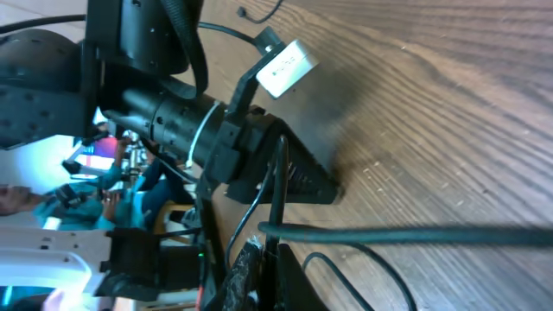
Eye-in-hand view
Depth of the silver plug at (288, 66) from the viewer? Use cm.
19.6 centimetres.
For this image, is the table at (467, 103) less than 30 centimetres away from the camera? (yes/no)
Yes.
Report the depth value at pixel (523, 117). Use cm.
13.8 centimetres.
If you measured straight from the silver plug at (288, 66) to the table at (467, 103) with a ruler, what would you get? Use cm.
11.3 centimetres.
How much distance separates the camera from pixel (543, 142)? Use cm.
13.1 centimetres.
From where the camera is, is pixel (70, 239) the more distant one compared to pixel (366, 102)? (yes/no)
Yes.
